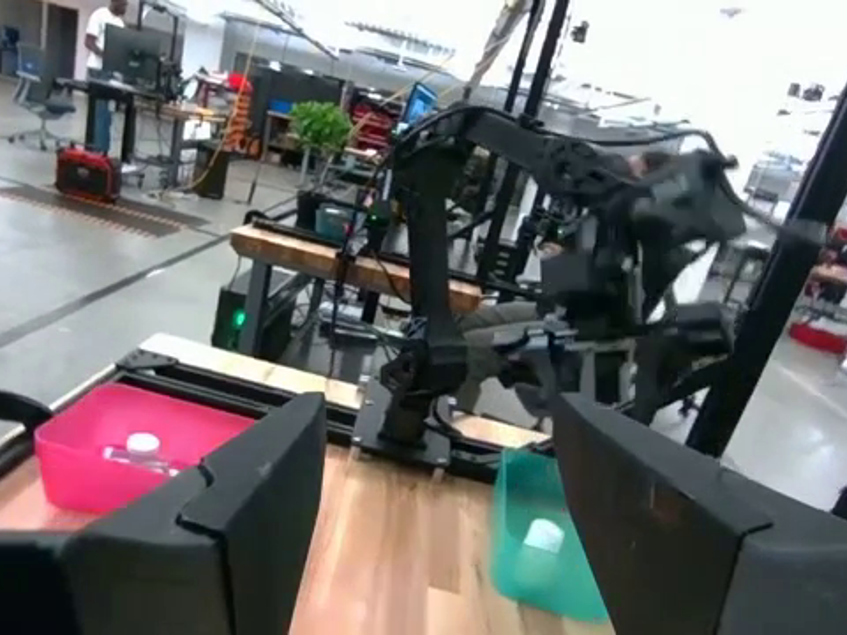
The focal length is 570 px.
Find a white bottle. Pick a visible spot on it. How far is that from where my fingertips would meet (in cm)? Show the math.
Where the fingertips would meet: at (451, 421), depth: about 11.0 cm
White bottle: at (539, 556), depth: about 53.5 cm
Ahead = object depth - fingertip depth = 53.5 - 11.0 = 42.5 cm
Right of the fingertips: about 12.2 cm
Down from the fingertips: about 20.2 cm
Total distance = sqrt(ahead^2 + right^2 + down^2) = sqrt(42.5^2 + 12.2^2 + 20.2^2) = 48.6 cm
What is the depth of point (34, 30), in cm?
492.9
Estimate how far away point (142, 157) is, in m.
5.357
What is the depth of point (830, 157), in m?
0.587
